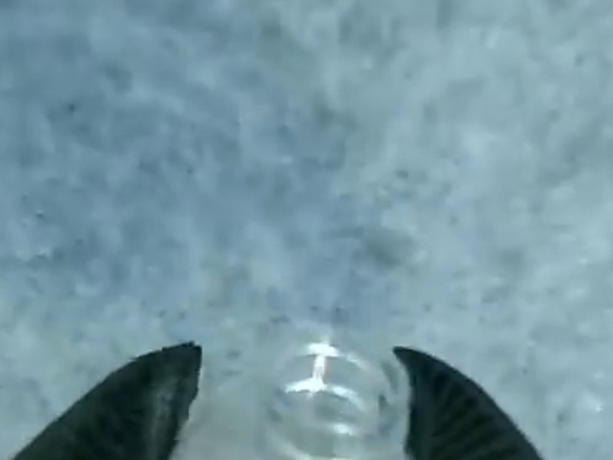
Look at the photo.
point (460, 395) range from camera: 109 mm
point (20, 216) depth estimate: 123 mm
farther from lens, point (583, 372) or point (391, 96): point (583, 372)
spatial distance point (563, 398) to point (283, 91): 75 mm
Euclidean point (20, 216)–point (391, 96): 63 mm
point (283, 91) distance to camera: 114 mm
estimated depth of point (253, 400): 132 mm
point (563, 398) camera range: 138 mm
